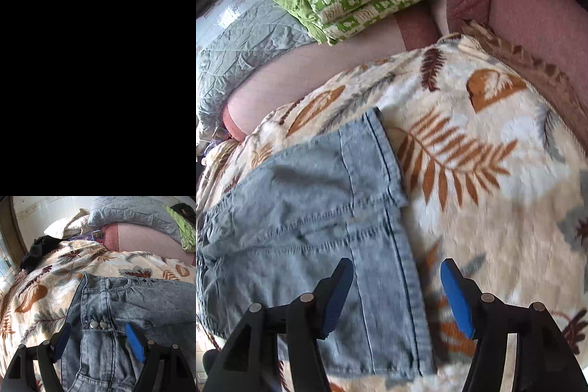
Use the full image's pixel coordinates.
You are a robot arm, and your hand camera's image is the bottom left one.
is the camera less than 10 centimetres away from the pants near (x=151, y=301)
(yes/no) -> No.
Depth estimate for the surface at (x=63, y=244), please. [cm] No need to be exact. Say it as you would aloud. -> Forty-nine centimetres.
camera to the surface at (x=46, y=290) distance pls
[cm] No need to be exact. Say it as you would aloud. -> Twenty-seven centimetres.
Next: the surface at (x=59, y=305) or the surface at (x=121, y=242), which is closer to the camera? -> The surface at (x=59, y=305).
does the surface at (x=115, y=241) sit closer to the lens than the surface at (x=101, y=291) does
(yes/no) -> No.
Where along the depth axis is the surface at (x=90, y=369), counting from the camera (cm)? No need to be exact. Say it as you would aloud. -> Twelve centimetres.
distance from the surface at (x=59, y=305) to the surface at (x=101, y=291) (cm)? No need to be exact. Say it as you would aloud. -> Twelve centimetres.
